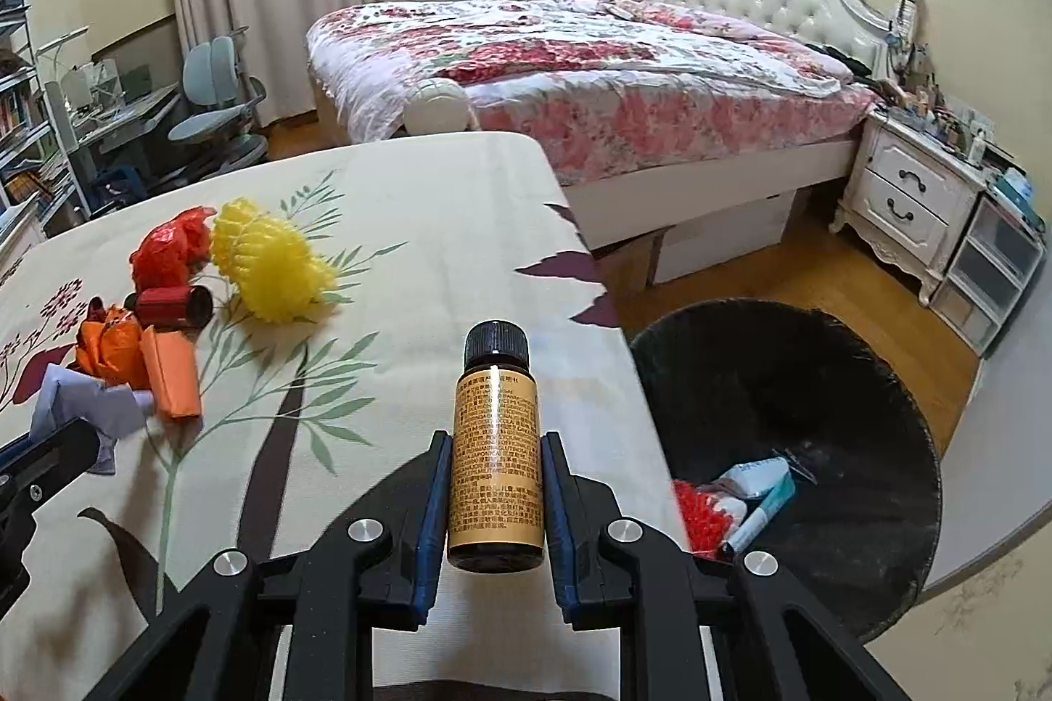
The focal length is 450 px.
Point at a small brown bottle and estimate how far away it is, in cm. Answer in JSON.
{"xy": [494, 469], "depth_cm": 10.2}
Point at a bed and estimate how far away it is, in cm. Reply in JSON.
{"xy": [605, 56], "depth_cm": 71.0}
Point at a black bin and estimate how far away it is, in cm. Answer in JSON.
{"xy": [823, 376], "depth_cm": 30.5}
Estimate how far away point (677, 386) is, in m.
0.312
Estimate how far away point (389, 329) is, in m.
0.210
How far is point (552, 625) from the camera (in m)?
0.121
